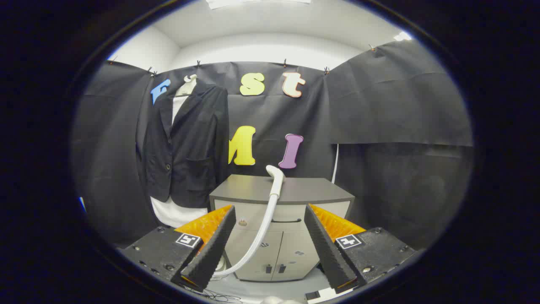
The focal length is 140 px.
Q: Quick check: how far is the grey cabinet @ x=312, y=191 from the dark blazer @ x=187, y=143?
A: Approximately 56.3 cm.
Q: Does the camera see pixel x=317, y=174 from a shorter distance than the white shirt @ x=175, y=213? Write 1 for yes and 0 for no.
A: 0
Q: Tell me the distance from the camera to the grey cabinet @ x=312, y=191.
A: Its depth is about 52.8 cm.
